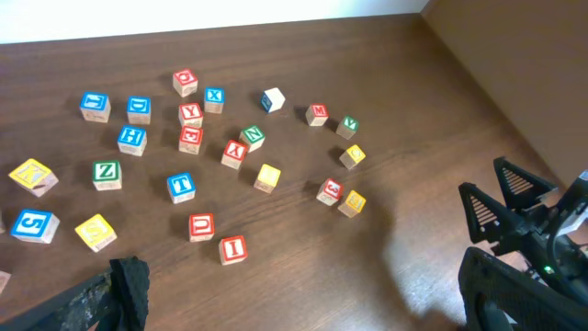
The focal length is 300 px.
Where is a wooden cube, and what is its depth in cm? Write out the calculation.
Location: (95, 105)
Endpoints: (94, 120), (97, 93)
Span in pixels = √((97 - 94)² + (120 - 93)²) = 27 px
Physical span ≈ 4.0 cm
Distance = focal length · physical span / span in pixels = 300 · 4.0 / 27 = 44.4 cm
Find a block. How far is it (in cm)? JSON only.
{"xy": [33, 176], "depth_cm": 36.0}
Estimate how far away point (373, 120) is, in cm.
66.4
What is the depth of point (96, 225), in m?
0.36
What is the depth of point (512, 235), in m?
0.37
